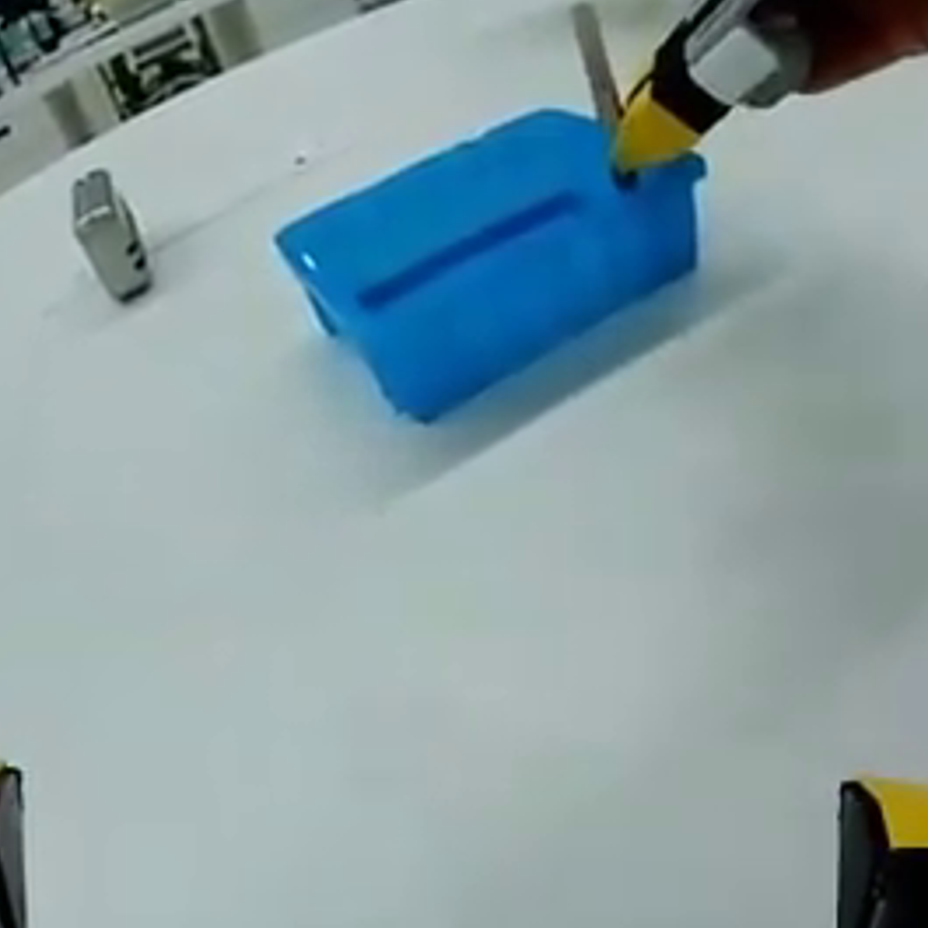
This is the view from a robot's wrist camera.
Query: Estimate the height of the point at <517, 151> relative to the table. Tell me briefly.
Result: It's 3.8 cm up.
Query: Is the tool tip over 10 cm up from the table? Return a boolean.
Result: False.
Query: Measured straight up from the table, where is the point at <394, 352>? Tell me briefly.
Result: It's 3.8 cm up.
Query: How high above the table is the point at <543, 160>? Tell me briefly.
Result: It's 2.8 cm up.
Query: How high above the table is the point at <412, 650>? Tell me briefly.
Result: It's 0.0 cm up.
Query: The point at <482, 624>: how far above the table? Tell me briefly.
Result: Its height is 0.0 cm.
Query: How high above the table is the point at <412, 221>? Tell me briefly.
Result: Its height is 2.8 cm.
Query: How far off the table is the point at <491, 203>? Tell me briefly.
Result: It's 1.8 cm up.
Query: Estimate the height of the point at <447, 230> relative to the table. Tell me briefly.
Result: Its height is 1.6 cm.
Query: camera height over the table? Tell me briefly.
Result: It's 19.3 cm up.
